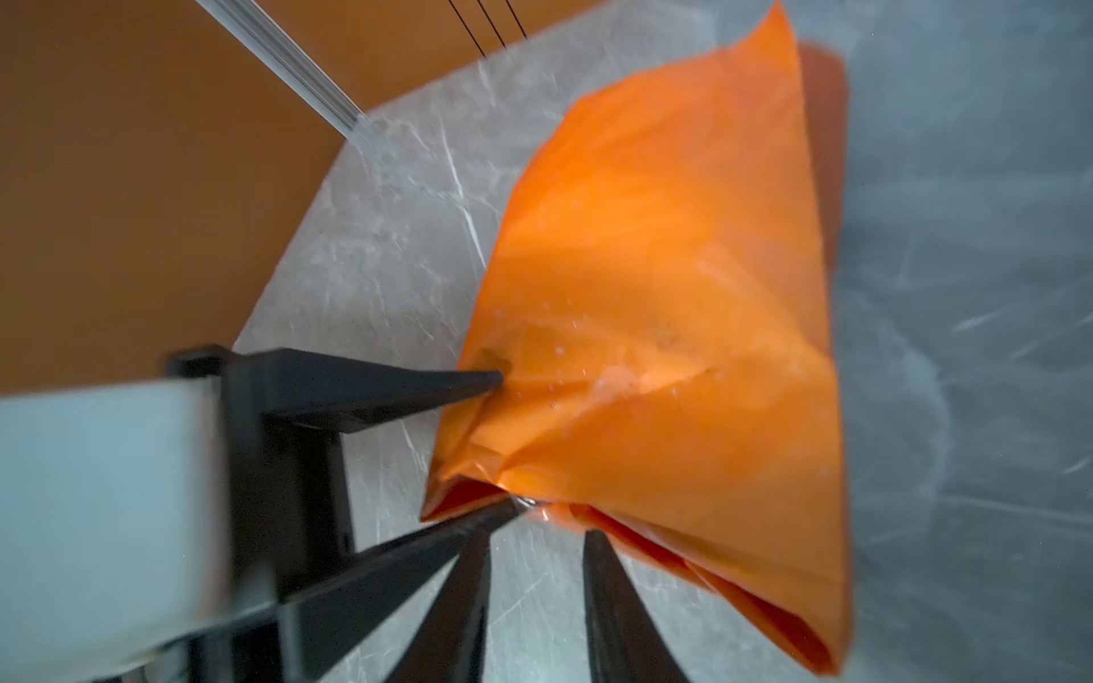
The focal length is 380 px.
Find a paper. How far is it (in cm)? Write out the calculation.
Position in the image: (651, 296)
Edges: (461, 354), (830, 338)
Size in the image = √((830 - 461)² + (354 - 338)²) = 369 px
Real size ≈ 13.1 cm
Distance from the camera = focal length · real size / size in the image = 380 · 13.1 / 369 = 13.5 cm
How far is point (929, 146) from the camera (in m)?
0.179
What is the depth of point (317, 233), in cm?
56.4
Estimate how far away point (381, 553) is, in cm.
11.9
